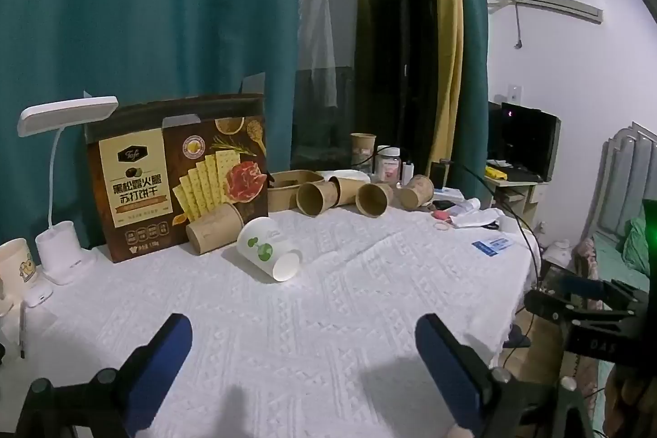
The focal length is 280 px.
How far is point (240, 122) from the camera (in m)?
0.465
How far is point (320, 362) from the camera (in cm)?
26.8
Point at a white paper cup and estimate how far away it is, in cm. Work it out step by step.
Pixel: (261, 243)
Opposite edges: (243, 227), (299, 268)
Size in the image = √((299 - 243)² + (268 - 227)²) = 69 px
Real size ≈ 10.0 cm
Depth = focal length · real size / size in the image = 280 · 10.0 / 69 = 40.6 cm
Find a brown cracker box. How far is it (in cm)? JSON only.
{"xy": [169, 161], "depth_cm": 41.4}
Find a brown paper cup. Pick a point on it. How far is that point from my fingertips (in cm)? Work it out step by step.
Where the fingertips would meet: pixel (302, 309), depth ≈ 13.1 cm
Brown paper cup: pixel (216, 229), depth ≈ 44.4 cm
Forward = object depth - fingertip depth = 44.4 - 13.1 = 31.3 cm
Right of the fingertips ≈ -14.1 cm
Down from the fingertips ≈ -4.7 cm
Straight-line distance = √(forward² + right² + down²) = √(31.3² + (-14.1)² + (-4.7)²) = 34.6 cm
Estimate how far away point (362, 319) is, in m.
0.325
